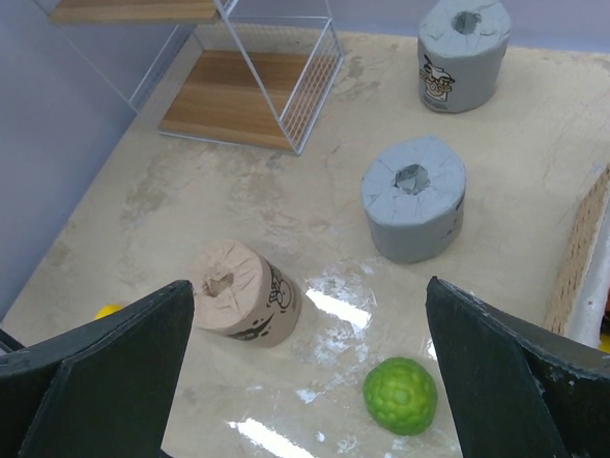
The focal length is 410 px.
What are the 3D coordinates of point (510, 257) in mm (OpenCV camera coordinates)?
(239, 33, 468)

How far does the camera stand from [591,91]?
52.0cm

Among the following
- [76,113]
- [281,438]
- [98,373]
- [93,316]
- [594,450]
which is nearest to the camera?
[594,450]

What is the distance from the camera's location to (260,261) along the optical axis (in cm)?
44.4

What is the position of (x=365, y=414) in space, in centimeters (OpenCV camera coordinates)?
(6.7, 20.8, 44.7)

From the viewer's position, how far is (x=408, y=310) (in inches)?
18.91

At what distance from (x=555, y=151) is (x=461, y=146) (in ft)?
0.371

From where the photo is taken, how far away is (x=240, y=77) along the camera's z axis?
28.69 inches

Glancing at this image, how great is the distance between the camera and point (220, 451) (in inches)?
18.96

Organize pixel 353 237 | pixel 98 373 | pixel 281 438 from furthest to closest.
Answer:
1. pixel 353 237
2. pixel 281 438
3. pixel 98 373

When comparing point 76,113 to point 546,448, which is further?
point 76,113

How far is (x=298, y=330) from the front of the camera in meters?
0.514

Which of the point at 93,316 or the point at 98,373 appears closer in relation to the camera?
the point at 98,373

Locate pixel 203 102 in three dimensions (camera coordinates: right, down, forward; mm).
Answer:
(-181, -226, 734)

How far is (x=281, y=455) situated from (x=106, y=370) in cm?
43.5

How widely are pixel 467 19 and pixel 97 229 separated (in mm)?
648

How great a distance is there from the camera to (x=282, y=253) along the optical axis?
567mm

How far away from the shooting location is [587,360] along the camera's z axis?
7.1 cm

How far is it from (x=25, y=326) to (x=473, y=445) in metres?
0.763

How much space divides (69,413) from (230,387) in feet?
1.538

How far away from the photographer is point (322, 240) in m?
0.555

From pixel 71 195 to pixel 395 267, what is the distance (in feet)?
2.025
